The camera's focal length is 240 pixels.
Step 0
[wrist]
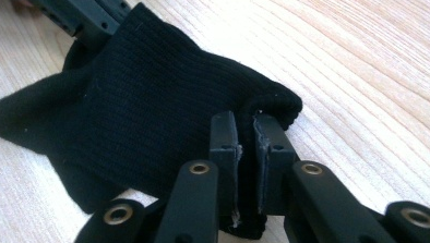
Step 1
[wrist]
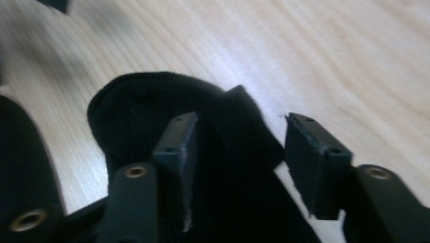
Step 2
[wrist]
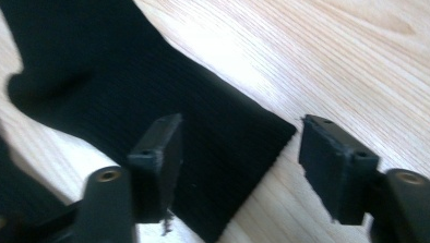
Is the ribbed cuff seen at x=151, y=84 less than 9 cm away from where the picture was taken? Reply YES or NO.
NO
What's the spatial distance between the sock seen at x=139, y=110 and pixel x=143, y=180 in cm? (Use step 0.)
about 2.7 cm
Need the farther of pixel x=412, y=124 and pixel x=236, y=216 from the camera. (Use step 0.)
pixel x=412, y=124
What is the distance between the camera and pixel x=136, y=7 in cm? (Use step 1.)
about 18.1 cm
